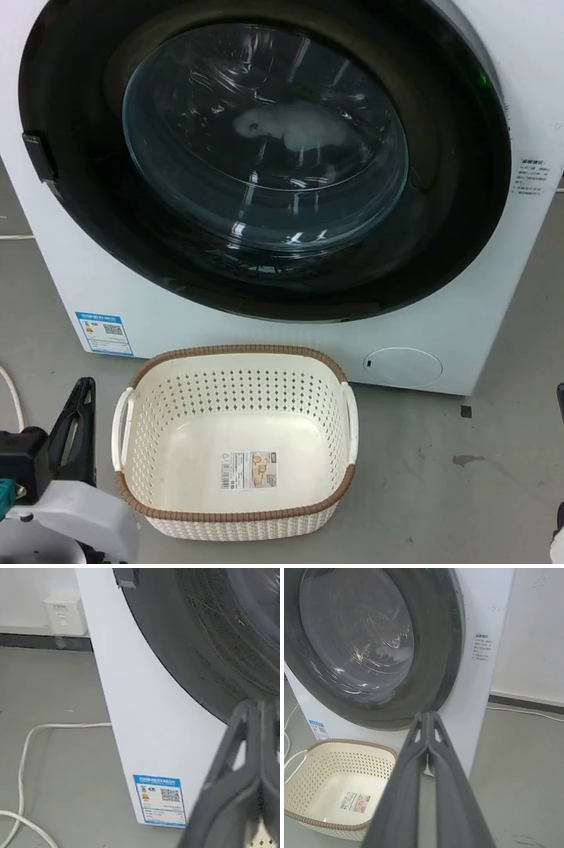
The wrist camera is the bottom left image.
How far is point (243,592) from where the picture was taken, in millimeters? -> Approximately 431 mm
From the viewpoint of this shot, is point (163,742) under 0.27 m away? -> No
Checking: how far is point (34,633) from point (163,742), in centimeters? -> Approximately 81.5 cm
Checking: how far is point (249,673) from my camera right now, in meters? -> Approximately 0.441 m
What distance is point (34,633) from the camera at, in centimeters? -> Approximately 129.4 cm
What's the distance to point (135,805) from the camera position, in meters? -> Approximately 0.686 m
